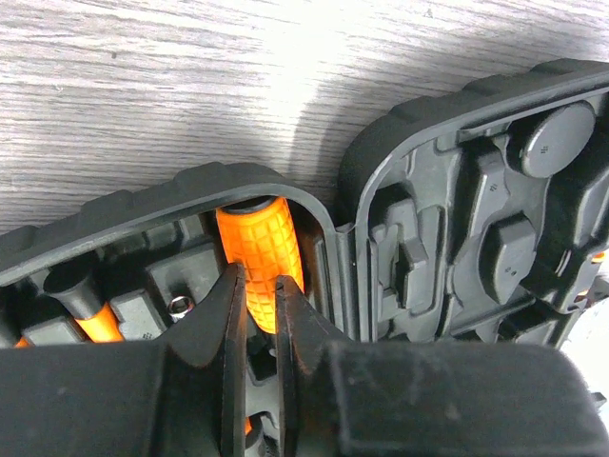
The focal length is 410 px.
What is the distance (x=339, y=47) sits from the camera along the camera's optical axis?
5.62 inches

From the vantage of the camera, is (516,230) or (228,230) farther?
(516,230)

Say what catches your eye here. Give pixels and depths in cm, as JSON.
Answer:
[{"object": "orange handle", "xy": [260, 238], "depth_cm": 13.3}, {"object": "tool kit", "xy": [153, 186], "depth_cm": 13.0}, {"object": "desk", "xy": [106, 95], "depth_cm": 12.2}]

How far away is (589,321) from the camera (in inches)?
12.49

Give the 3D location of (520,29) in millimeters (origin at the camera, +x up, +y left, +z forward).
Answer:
(78, -84, 168)

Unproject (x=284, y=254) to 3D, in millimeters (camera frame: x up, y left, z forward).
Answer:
(-9, 7, 141)

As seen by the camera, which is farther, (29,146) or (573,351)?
(573,351)

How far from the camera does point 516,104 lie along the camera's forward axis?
147 mm

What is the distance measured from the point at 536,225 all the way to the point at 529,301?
0.07m

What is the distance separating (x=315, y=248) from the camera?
153 mm

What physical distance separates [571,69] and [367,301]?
0.12 meters

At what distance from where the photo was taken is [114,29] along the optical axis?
11.3 cm

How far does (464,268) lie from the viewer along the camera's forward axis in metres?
0.24

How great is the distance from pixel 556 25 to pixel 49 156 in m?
0.20

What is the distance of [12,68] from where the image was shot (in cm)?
10.8

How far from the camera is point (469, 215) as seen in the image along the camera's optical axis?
0.19m

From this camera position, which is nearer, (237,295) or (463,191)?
(237,295)

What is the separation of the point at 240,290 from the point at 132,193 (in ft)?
0.16
